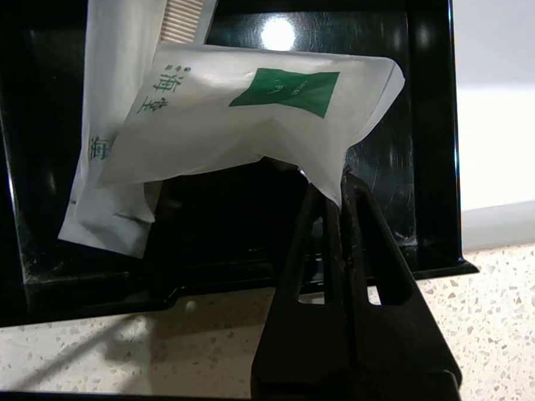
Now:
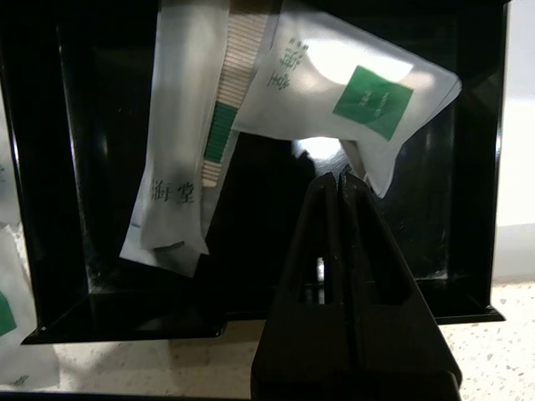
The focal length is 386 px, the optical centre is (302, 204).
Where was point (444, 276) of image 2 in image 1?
[414, 241]
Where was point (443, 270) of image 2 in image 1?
[412, 236]
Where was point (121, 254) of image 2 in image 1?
[60, 236]
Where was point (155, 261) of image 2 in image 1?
[99, 243]
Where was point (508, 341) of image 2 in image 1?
[487, 311]
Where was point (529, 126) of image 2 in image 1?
[490, 113]
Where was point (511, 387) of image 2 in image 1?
[496, 362]
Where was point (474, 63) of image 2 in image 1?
[422, 12]
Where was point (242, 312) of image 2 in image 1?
[195, 286]
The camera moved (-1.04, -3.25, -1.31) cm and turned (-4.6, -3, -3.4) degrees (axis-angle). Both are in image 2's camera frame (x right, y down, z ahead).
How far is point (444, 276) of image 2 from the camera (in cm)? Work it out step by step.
Same point in image 1: (414, 241)
Lens distortion: small
With the camera's turn undone = (414, 241) rotated by (4.6, 3, 3.4) degrees = (434, 218)
Disparity in y = 218 − 276 = -58 px
Pixels from centre = 218 − 204 = 14 px
Depth = (focal length × move down − pixels from centre × move ahead) / disparity = (386 × (-3.25) − 14 × (-1.31)) / (-58) = (-1254.5 − (-18.34)) / (-58) = -1236.16 / (-58) = 21.3 cm
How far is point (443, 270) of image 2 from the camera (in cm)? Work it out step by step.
Same point in image 1: (412, 236)
Lens distortion: small
With the camera's turn undone = (412, 236) rotated by (4.6, 3, 3.4) degrees = (432, 212)
Disparity in y = 212 − 270 = -58 px
Pixels from centre = 212 − 204 = 8 px
Depth = (focal length × move down − pixels from centre × move ahead) / disparity = (386 × (-3.25) − 8 × (-1.31)) / (-58) = (-1254.5 − (-10.48)) / (-58) = -1244.02 / (-58) = 21.4 cm
